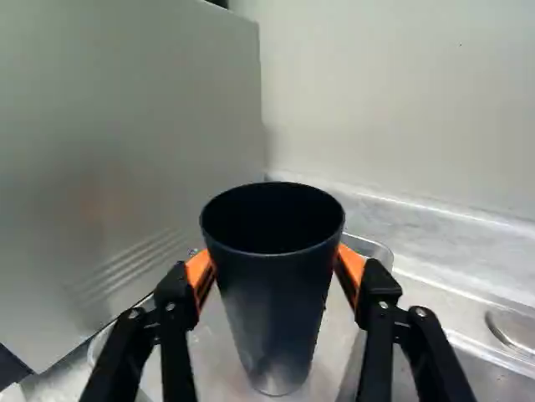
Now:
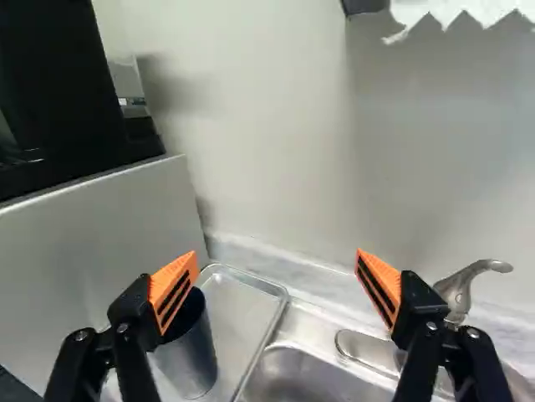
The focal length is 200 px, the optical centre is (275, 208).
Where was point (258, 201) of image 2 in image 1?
[351, 113]
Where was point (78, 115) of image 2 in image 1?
out of view
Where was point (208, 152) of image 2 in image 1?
[283, 42]
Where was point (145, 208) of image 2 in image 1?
[201, 76]
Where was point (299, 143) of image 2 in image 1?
out of view
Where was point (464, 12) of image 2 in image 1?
out of view
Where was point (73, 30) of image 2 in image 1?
out of view
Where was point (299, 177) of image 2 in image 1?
[441, 53]
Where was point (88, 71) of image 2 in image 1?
out of view
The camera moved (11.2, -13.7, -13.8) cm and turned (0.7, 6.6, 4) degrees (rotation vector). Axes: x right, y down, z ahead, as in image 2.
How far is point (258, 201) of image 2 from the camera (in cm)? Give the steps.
Match in image 1: (351, 113)
Lens distortion: small
With the camera's turn undone = (351, 113) rotated by (-0.7, -6.6, -4) degrees = (319, 115)
Parallax in y = 115 - 201 = -86 px
Pixels from centre = 115 - 208 = -93 px
Depth = (focal length × move down - pixels from centre × move ahead) / parallax = (200 × (-13.7) - (-93) × (-13.8)) / (-86) = (-2740 - 1283.4) / (-86) = -4023.4 / (-86) = 46.8 cm
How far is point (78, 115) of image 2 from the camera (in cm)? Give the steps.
Match in image 1: out of view, so can't triangulate
Depth by eye ≈ 27.0 cm
